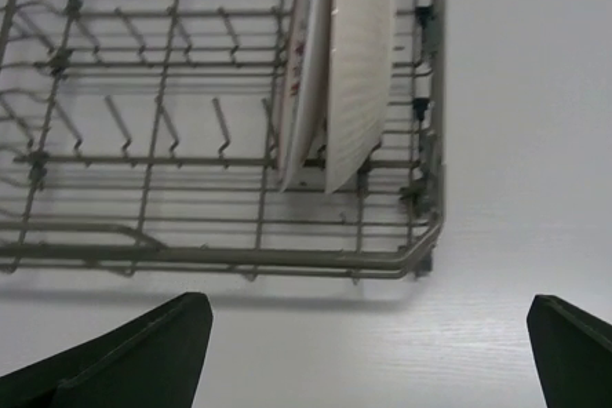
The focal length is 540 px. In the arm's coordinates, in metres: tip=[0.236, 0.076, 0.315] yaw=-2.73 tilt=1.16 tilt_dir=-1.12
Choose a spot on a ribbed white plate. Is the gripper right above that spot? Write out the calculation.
Ribbed white plate: pixel (361, 32)
Going straight down, the gripper lands at: (401, 368)
Gap right in the picture ≈ -0.013 m
Gap up in the picture ≈ 0.180 m
Picture right, in the arm's axes = (cos(yaw), sin(yaw)) = (cos(-2.73), sin(-2.73)) = (-0.916, -0.400)
Picture up, in the arm's axes = (-sin(yaw), cos(yaw)) = (0.400, -0.916)
Move = gap right × picture right + gap up × picture up = -0.013 × (-0.916, -0.400) + 0.180 × (0.400, -0.916) = (0.084, -0.160) m
Goal = tip + move = (0.236, 0.076) + (0.084, -0.160) = (0.320, -0.084) m
Length of the move = √(0.084² + (-0.160)²) = 0.181 m
Lined up (within 0.02 m)? 0.181 ≥ 0.02, so no
